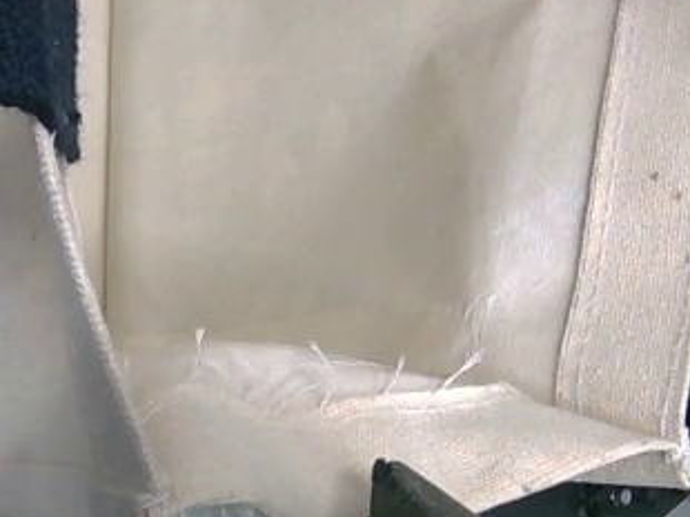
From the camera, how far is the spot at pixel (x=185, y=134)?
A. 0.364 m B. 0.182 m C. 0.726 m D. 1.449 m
A
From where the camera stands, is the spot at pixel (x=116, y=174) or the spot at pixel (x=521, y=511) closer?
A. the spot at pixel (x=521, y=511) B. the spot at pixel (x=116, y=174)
B
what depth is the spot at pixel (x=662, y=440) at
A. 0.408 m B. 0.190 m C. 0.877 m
B
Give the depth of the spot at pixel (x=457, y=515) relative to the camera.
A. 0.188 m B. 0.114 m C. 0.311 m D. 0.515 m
B
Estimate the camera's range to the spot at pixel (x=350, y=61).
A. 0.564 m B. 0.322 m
B
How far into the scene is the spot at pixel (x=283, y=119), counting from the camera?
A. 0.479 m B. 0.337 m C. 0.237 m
B
